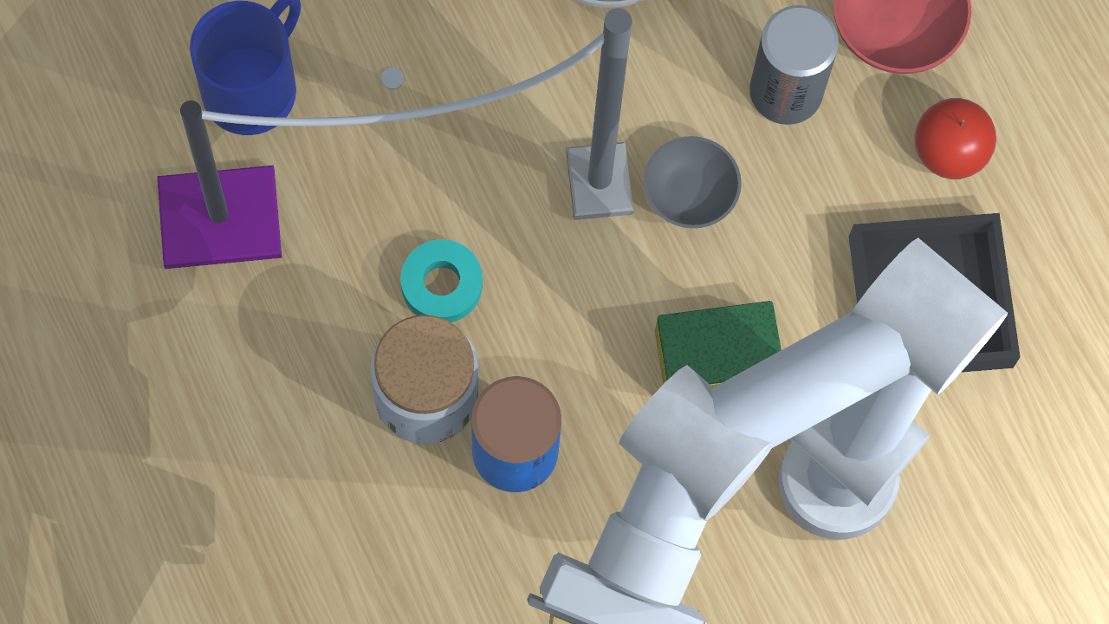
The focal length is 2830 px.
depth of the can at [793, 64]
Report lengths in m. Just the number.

2.41

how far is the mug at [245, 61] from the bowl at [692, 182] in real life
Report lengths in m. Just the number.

0.41

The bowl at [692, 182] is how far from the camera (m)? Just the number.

2.50

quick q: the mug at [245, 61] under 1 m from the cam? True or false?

False.

